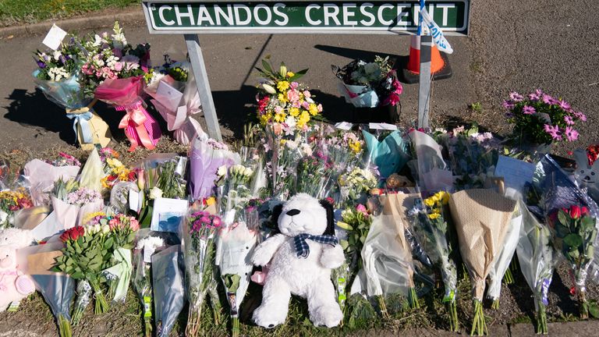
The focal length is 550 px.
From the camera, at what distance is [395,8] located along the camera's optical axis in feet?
12.6

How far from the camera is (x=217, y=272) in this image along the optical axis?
11.5 ft

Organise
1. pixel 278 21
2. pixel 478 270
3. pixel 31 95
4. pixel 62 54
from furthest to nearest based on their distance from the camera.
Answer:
pixel 31 95 > pixel 62 54 > pixel 278 21 > pixel 478 270

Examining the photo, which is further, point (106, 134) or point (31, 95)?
point (31, 95)

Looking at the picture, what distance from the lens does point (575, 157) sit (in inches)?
147

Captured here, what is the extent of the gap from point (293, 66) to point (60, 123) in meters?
2.53

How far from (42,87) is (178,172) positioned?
156cm

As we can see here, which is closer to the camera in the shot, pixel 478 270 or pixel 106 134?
pixel 478 270

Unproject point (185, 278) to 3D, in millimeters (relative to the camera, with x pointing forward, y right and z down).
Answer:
(3502, -725, 700)

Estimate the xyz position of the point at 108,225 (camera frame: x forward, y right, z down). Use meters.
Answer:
(3.69, -1.28, 0.38)

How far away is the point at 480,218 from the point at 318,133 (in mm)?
1621

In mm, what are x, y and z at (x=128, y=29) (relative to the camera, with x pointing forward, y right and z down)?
(7328, -2273, -1849)

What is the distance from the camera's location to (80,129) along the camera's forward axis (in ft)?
16.6

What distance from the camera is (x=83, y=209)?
13.0ft

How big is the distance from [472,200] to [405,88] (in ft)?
8.00

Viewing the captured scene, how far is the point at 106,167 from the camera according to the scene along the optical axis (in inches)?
178

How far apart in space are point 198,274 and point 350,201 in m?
1.18

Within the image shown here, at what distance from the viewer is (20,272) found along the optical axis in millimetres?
3736

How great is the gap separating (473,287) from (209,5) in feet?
8.86

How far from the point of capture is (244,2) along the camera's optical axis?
403 centimetres

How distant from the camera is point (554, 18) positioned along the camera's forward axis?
6336 mm

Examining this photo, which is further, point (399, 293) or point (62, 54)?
point (62, 54)

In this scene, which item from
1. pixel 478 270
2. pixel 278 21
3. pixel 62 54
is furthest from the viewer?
pixel 62 54
